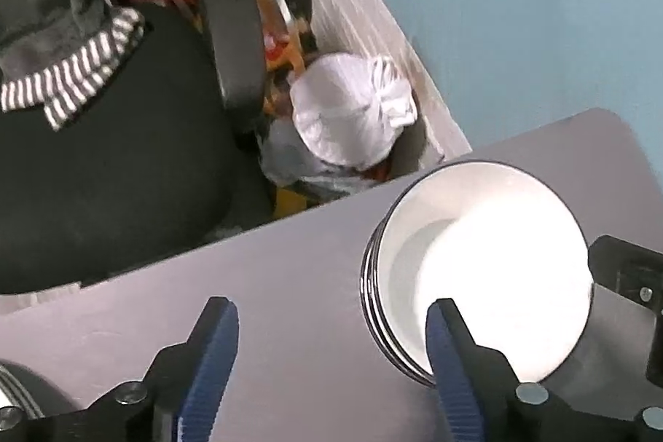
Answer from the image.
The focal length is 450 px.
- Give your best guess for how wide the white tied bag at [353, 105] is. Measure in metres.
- 0.195m.
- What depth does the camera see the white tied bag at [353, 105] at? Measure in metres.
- 0.704m.
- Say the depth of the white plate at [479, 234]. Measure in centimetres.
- 23.1cm.
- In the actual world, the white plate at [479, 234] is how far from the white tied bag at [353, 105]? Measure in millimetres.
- 501mm.
